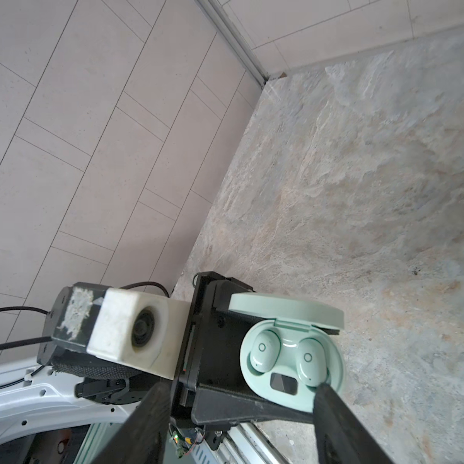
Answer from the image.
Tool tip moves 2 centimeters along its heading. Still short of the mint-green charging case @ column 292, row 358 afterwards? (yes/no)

Yes.

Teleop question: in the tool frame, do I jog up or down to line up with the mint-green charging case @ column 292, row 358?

Down.

